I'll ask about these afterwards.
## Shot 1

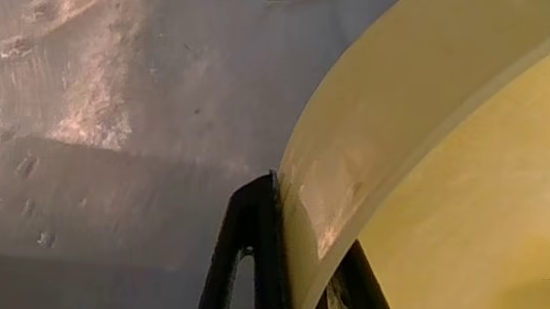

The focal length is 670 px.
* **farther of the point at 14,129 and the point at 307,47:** The point at 307,47
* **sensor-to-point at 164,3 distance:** 30.5 centimeters
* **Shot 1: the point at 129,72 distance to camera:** 31.1 centimeters
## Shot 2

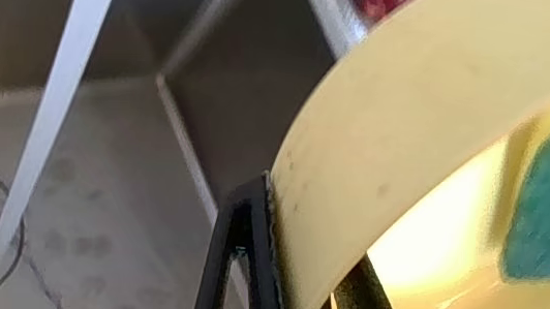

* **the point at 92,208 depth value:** 55.4 centimeters
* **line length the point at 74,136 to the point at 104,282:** 13.0 centimeters
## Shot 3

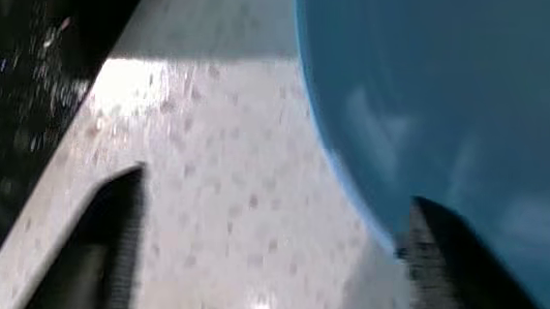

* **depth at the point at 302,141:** 19.3 centimeters
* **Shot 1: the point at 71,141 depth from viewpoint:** 31.2 centimeters
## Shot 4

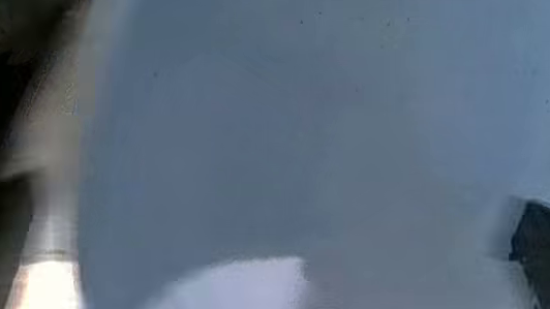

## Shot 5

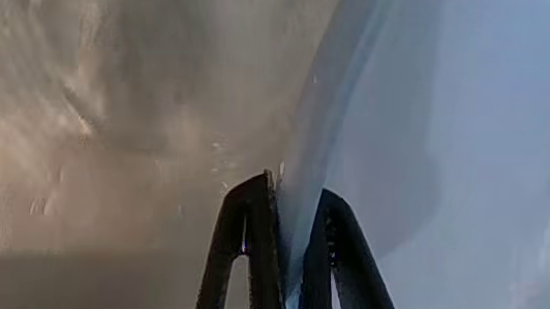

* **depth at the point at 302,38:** 38.5 centimeters
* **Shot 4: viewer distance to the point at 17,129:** 12.7 centimeters
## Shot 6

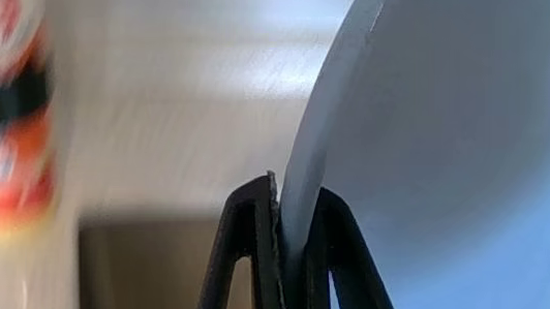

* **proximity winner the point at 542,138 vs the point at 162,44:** The point at 542,138
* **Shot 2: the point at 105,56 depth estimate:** 56.7 centimeters
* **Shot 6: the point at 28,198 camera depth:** 34.0 centimeters
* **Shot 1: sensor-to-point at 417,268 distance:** 17.0 centimeters
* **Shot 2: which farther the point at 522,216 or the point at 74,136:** The point at 74,136
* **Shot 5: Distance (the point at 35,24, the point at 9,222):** 9.8 centimeters
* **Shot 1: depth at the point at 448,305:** 17.3 centimeters
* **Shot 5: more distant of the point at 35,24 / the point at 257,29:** The point at 257,29
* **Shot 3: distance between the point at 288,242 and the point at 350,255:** 2.1 centimeters
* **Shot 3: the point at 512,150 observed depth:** 19.6 centimeters
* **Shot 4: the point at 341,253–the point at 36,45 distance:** 7.4 centimeters
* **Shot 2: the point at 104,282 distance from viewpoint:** 53.4 centimeters
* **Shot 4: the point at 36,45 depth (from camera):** 12.3 centimeters
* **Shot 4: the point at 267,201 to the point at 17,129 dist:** 5.1 centimeters
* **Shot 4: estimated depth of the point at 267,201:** 13.4 centimeters
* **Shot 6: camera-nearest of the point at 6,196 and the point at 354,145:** The point at 354,145
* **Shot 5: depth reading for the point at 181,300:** 38.1 centimeters
